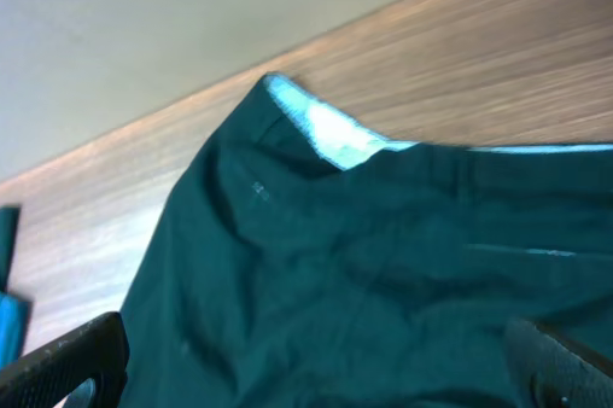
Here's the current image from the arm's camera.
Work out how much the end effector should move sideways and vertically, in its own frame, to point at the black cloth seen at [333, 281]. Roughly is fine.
Right: 1cm and down: 15cm.
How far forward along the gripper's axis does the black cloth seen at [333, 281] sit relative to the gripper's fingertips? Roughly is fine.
22cm.
